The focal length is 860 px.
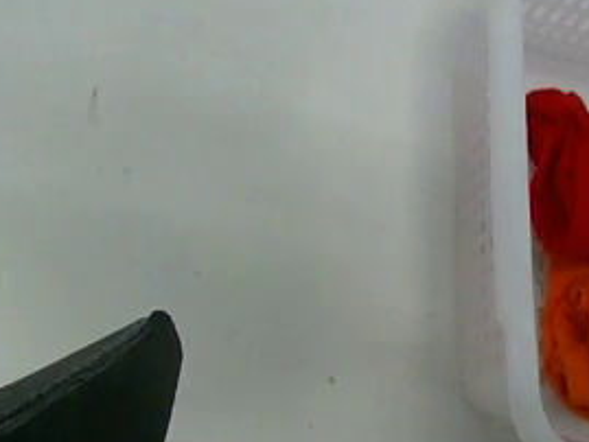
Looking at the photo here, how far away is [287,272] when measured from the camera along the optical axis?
0.408 metres

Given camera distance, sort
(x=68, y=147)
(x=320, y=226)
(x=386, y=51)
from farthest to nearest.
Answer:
1. (x=386, y=51)
2. (x=320, y=226)
3. (x=68, y=147)

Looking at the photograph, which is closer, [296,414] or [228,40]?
[296,414]

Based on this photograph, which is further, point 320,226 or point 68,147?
point 320,226

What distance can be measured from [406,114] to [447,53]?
0.050m

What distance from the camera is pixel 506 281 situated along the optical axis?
1.092ft

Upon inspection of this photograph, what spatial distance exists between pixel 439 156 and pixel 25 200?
203 millimetres

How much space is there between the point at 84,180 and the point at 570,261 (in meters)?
0.236

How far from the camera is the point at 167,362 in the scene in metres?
0.149

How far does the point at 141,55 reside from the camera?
1.341ft

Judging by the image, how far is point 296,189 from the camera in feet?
1.375

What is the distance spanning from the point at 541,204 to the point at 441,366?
99 mm

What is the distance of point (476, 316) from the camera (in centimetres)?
43.4

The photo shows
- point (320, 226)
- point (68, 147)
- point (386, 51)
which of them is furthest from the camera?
point (386, 51)

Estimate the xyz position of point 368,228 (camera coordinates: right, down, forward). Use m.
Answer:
(0.038, 0.004, 0.428)

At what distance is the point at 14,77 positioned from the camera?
0.386 metres

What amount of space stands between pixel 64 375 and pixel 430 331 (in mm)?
323

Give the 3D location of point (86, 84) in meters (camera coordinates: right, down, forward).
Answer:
(-0.088, -0.059, 0.396)

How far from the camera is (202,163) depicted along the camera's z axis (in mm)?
406

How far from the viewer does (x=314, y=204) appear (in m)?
0.421

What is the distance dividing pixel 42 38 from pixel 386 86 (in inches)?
6.52

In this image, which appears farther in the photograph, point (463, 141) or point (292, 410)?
point (463, 141)

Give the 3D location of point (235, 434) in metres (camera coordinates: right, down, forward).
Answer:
(-0.025, 0.093, 0.381)
